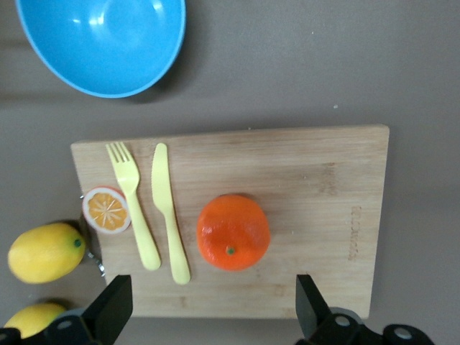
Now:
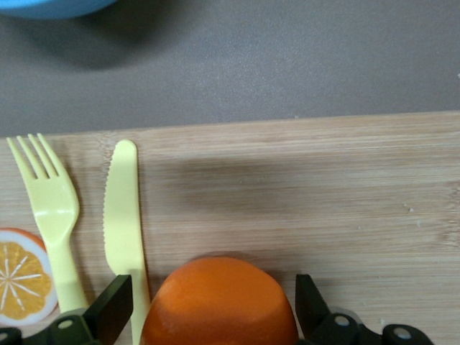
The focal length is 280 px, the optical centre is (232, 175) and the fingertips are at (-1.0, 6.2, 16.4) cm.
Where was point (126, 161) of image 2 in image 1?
[162, 153]
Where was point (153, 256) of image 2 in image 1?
[177, 200]
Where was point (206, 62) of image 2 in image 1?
[201, 99]
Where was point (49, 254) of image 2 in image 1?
[127, 199]
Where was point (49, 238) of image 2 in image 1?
[126, 192]
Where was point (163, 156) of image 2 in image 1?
[180, 150]
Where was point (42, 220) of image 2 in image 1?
[122, 182]
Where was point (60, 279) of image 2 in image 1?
[132, 211]
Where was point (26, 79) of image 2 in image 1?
[108, 110]
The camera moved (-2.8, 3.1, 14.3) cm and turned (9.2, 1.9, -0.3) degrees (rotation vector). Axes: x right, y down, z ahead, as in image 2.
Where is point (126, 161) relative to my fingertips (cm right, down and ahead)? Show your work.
In image 1: (162, 153)
Lens distortion: small
With the camera's turn undone = (162, 153) rotated by (-9.2, -1.9, 0.3) degrees = (152, 198)
Disparity in y = 198 - 161 = 37 px
Pixels from centre = 198 - 175 = 23 px
Depth = (focal length × move down - pixels from centre × move ahead) / disparity = (280 × 3.1 - 23 × 14.3) / 37 = (868 - 328.9) / 37 = 539.1 / 37 = 14.6 cm
Right of the camera = (x - centre x) × depth / focal length = (126 - 232) × 14.6 / 280 = -5.5 cm
Down from the camera = (y - centre y) × depth / focal length = (161 - 175) × 14.6 / 280 = -0.7 cm
Offset = (right, down, depth) - fingertips = (-5.5, -0.7, 14.6) - (-1.0, 6.2, 16.4) = (-4.5, -6.9, -1.8) cm
Between the fingers? no
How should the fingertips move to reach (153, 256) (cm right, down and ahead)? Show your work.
In image 1: (177, 200)
Lens distortion: small
With the camera's turn undone = (177, 200) rotated by (-9.2, -1.9, 0.3) degrees = (165, 246)
Disparity in x = 165 - 153 = 12 px
Pixels from centre = 165 - 232 = -67 px
Depth = (focal length × move right - pixels from centre × move ahead) / disparity = (280 × (-2.8) - (-67) × 14.3) / 12 = (-784 - (-958.1)) / 12 = 174.1 / 12 = 14.5 cm
Right of the camera = (x - centre x) × depth / focal length = (153 - 232) × 14.5 / 280 = -4.1 cm
Down from the camera = (y - centre y) × depth / focal length = (256 - 175) × 14.5 / 280 = 4.2 cm
Offset = (right, down, depth) - fingertips = (-4.1, 4.2, 14.5) - (-1.0, 6.2, 16.4) = (-3.1, -2.0, -1.9) cm
Between the fingers? no
